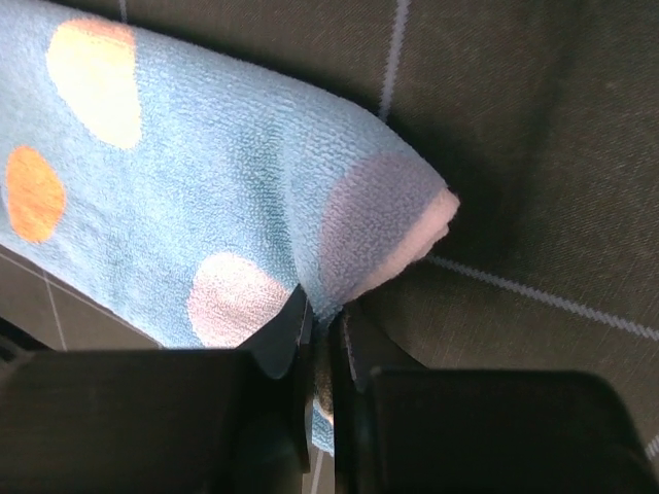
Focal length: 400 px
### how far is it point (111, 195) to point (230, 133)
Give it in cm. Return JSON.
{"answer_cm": 7.3}

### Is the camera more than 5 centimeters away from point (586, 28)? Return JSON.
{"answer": true}

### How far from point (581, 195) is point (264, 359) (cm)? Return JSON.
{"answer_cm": 8.6}

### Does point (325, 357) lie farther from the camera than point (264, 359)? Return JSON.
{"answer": true}

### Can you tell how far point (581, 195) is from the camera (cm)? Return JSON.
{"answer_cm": 9.9}

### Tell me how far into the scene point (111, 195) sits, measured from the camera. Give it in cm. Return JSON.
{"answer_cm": 16.5}

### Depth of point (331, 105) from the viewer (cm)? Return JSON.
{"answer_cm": 11.2}

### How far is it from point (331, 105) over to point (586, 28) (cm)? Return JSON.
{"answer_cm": 6.2}

